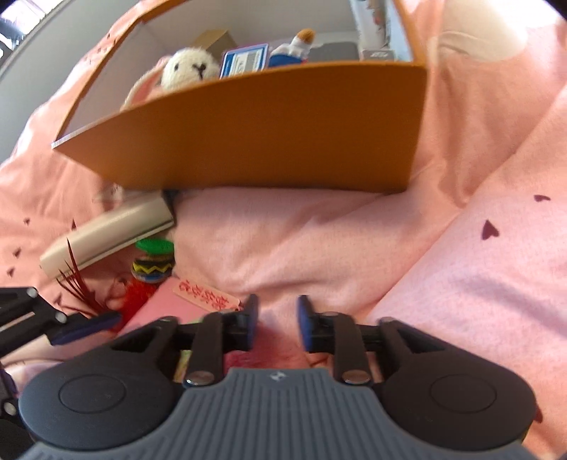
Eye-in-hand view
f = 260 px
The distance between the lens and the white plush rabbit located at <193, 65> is 0.178 metres.
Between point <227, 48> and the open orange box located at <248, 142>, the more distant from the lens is point <227, 48>.
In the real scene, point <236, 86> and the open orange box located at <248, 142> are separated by 0.047 metres, point to point.
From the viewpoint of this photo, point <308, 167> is 0.167 metres away.
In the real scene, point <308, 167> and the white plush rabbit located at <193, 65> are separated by 0.132 metres, point to point.
